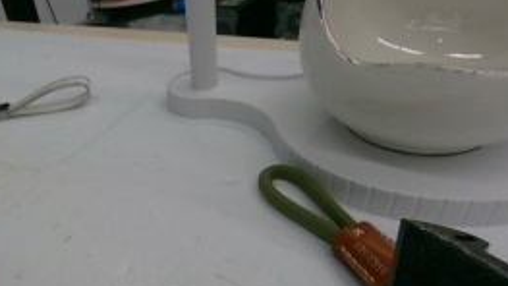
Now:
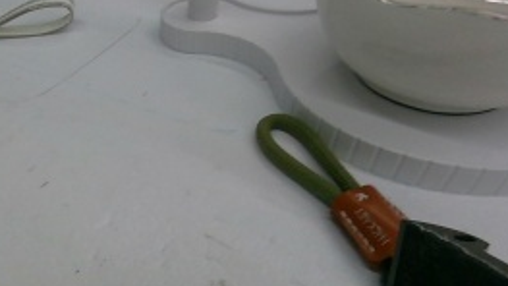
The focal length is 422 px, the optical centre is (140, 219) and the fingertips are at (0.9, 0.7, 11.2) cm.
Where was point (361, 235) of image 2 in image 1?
[361, 266]
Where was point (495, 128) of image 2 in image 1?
[478, 164]
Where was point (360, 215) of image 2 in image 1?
[358, 248]
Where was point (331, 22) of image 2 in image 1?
[317, 83]
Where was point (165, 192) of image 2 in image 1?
[177, 239]
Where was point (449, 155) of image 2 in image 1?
[437, 191]
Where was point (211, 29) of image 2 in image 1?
[213, 96]
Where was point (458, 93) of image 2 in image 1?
[440, 135]
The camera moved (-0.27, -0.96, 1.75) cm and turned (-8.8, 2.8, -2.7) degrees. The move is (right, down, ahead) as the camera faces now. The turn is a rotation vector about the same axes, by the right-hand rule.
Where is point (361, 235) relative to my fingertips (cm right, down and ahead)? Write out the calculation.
Same point in image 1: (361, 266)
Lens distortion: small
With the camera's turn undone = (361, 266) rotated by (8.8, -2.8, 2.7) degrees = (333, 210)
Disparity in x = 333 - 361 = -28 px
Pixels from centre = 333 - 140 = 193 px
Depth = (focal length · move right - pixels from centre · move ahead) / disparity = (422 · (-0.27) - 193 · 1.75) / (-28) = (-113.94 - 337.75) / (-28) = -451.69 / (-28) = 16.1 cm
Right of the camera = (x - centre x) · depth / focal length = (361 - 140) · 16.1 / 422 = 8.4 cm
Down from the camera = (y - centre y) · depth / focal length = (235 - 219) · 16.1 / 422 = 0.6 cm
Offset = (right, down, depth) - fingertips = (8.4, 0.6, 16.1) - (0.9, 0.7, 11.2) = (7.5, -0.1, 4.9) cm
If I closed now, would that point be between the fingertips? no
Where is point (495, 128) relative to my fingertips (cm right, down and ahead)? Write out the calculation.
Same point in image 1: (478, 164)
Lens distortion: small
With the camera's turn undone = (478, 164) rotated by (8.8, -2.8, 2.7) degrees = (458, 115)
Disparity in x = 458 - 495 = -37 px
Pixels from centre = 458 - 140 = 318 px
Depth = (focal length · move right - pixels from centre · move ahead) / disparity = (422 · (-0.27) - 318 · 1.75) / (-37) = (-113.94 - 556.5) / (-37) = -670.44 / (-37) = 18.1 cm
Right of the camera ≈ 15.4 cm
Down from the camera ≈ -4.0 cm
Offset = (right, down, depth) - fingertips = (15.4, -4.0, 18.1) - (0.9, 0.7, 11.2) = (14.5, -4.7, 6.9) cm
If I closed now, would that point be between the fingertips? no
